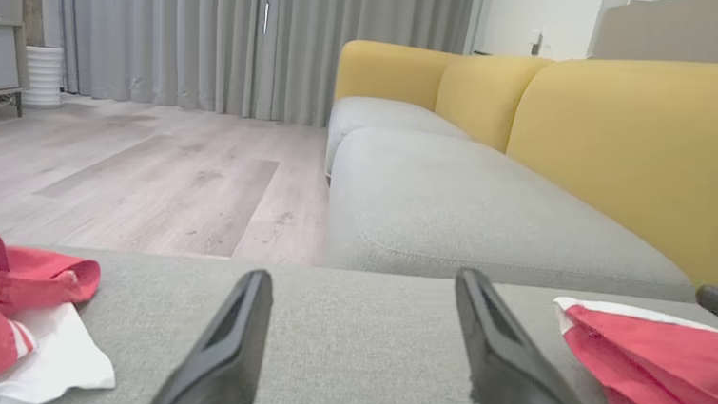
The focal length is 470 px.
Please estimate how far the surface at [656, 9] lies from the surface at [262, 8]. About 2.707m.
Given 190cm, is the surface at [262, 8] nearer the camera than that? no
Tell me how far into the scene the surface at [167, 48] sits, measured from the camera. The camera is 3.525m from the surface at [167, 48].
